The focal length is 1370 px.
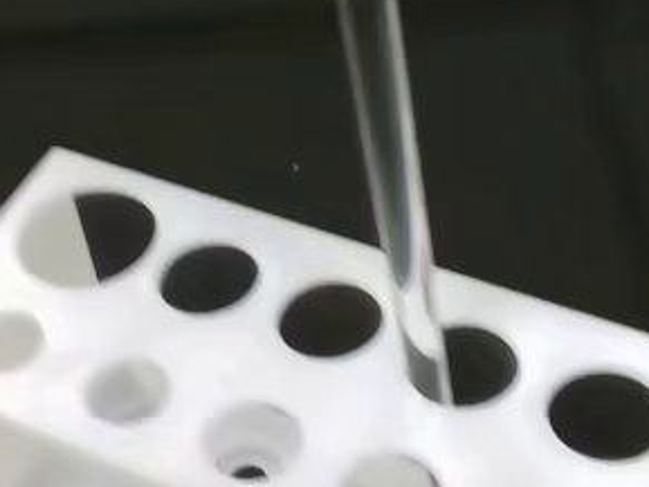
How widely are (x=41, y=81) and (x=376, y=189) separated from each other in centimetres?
26.7

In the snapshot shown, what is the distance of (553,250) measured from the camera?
40.2cm

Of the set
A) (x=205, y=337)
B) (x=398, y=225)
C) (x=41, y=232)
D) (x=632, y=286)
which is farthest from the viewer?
(x=632, y=286)

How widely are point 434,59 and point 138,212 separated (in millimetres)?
174

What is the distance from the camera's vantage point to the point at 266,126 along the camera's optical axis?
0.443 meters

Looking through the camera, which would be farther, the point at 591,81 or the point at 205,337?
the point at 591,81

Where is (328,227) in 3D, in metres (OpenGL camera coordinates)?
(0.001, 0.005, -0.413)

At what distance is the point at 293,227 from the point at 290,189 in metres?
0.127

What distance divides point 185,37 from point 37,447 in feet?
0.770

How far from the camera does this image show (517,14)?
0.472 m

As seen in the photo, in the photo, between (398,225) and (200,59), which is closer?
(398,225)

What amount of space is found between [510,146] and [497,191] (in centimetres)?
2.0

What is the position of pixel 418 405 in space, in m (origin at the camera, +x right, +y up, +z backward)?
(0.018, -0.031, -0.264)

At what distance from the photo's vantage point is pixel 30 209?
306 mm

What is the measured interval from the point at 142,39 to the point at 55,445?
239 mm

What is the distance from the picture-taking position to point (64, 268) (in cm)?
30.8

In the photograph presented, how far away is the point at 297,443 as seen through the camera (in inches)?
10.32

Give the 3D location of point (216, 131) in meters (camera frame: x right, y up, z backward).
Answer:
(-0.035, 0.037, -0.443)

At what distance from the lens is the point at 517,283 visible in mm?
394

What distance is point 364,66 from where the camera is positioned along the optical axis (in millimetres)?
203

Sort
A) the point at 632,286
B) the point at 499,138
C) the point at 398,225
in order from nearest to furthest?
the point at 398,225 < the point at 632,286 < the point at 499,138

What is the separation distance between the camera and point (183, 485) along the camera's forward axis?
0.255 meters

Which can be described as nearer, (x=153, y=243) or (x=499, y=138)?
(x=153, y=243)
